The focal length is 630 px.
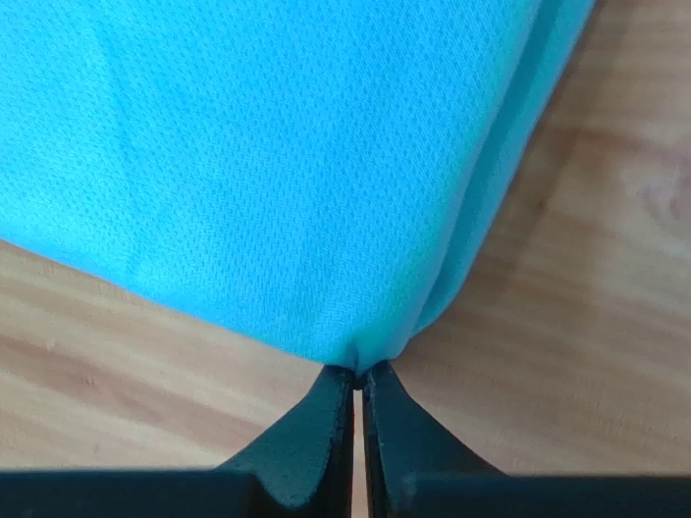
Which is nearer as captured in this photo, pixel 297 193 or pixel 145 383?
pixel 297 193

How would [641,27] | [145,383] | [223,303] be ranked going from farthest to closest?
[145,383], [223,303], [641,27]

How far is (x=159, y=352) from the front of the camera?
16.9cm

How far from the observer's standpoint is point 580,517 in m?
0.031

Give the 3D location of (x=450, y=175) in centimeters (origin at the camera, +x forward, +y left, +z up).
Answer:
(11.6, -1.9, 1.5)

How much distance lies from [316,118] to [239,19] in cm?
2.3

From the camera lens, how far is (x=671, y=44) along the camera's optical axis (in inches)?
4.43

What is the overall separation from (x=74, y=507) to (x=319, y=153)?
0.094 metres

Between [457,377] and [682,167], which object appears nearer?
[682,167]

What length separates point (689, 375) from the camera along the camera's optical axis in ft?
0.427

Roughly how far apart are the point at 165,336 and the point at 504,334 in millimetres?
87

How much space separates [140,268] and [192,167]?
0.084 feet

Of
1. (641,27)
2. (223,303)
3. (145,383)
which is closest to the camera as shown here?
(641,27)

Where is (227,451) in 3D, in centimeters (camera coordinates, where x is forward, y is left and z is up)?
(17.4, 3.3, -5.4)

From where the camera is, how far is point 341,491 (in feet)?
0.229

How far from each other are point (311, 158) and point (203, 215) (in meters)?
0.026

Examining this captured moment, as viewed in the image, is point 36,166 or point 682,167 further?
point 36,166

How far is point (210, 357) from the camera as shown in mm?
165

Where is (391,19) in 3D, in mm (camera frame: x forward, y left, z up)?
(112, -8, 42)

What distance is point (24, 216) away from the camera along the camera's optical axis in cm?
14.4

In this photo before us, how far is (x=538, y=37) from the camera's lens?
0.372 feet

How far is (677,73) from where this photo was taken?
0.113m

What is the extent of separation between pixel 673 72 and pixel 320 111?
6.5cm
